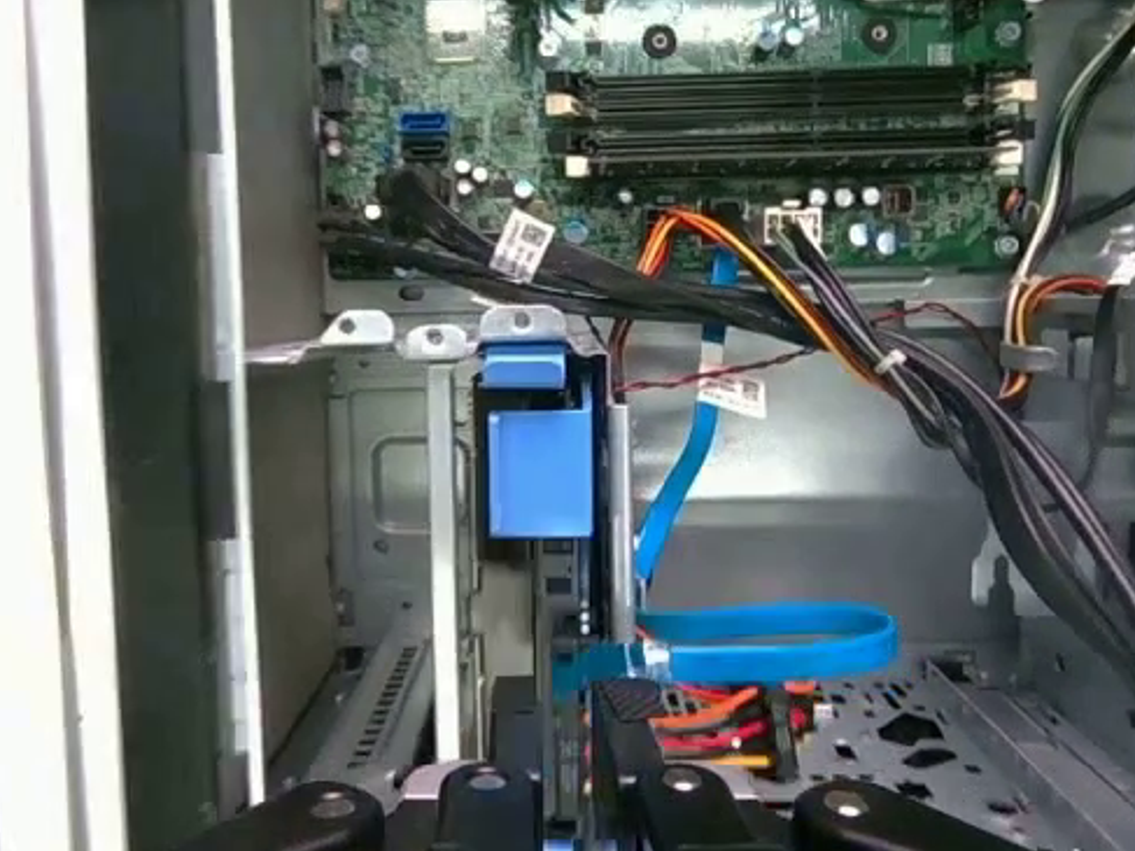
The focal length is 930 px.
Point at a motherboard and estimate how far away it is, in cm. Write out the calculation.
Pixel: (595, 17)
Edge pixels: (318, 32), (1028, 32)
Apparent size = 1028 − 318 = 710 px
Actual size ≈ 24.5 cm
Depth = focal length × actual size / apparent size = 930 × 24.5 / 710 = 32.1 cm
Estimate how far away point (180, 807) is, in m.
0.18
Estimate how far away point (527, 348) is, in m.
0.19
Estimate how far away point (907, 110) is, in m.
0.31
